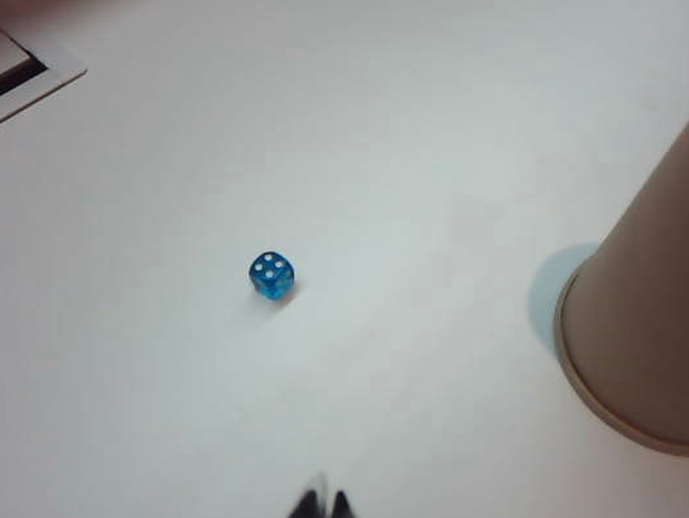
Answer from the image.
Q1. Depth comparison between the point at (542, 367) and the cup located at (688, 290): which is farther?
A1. The point at (542, 367)

